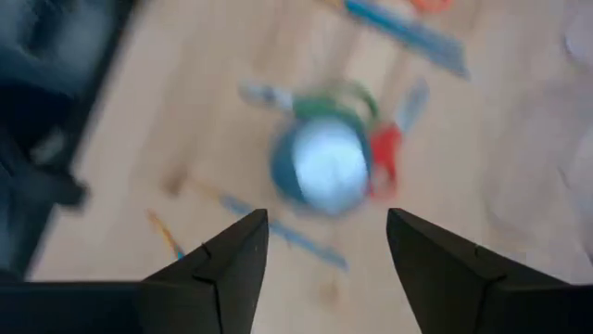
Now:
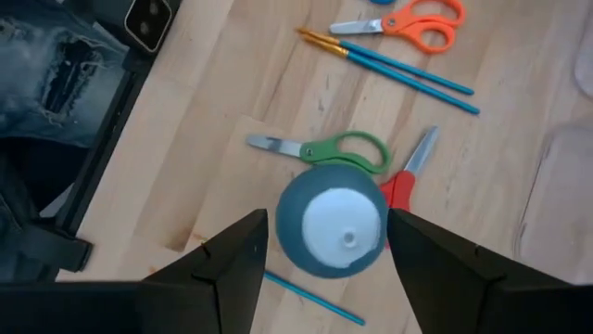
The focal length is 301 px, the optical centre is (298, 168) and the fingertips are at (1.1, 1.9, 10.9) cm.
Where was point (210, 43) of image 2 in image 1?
out of view
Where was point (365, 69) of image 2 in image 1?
[359, 24]
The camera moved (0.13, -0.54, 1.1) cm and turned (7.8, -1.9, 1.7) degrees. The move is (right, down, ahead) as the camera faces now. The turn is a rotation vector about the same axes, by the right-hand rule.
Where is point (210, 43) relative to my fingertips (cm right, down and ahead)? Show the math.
Match in image 1: out of view, so can't triangulate
Depth ~ 26.9 cm
Right of the camera = (x - centre x) * depth / focal length = (210 - 298) * 26.9 / 301 = -7.9 cm
Down from the camera = (y - centre y) * depth / focal length = (43 - 168) * 26.9 / 301 = -11.2 cm
Offset = (right, down, depth) - fingertips = (-7.9, -11.2, 26.9) - (1.1, 1.9, 10.9) = (-9.0, -13.1, 16.0) cm
Would closing now pinch that exact spot? no
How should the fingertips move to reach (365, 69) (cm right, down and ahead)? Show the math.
Match in image 1: (359, 24)
Lens distortion: small
Without the rotation = (359, 24) rotated by (-7.8, 1.9, -1.7) degrees = (362, 69)
Parallax in x = 362 - 365 = -3 px, too small to triangulate
Depth ~ 27.1 cm
Right of the camera = (x - centre x) * depth / focal length = (365 - 298) * 27.1 / 301 = 6.0 cm
Down from the camera = (y - centre y) * depth / focal length = (69 - 168) * 27.1 / 301 = -8.9 cm
Offset = (right, down, depth) - fingertips = (6.0, -8.9, 27.1) - (1.1, 1.9, 10.9) = (4.9, -10.8, 16.2) cm
Would closing now pinch that exact spot? no
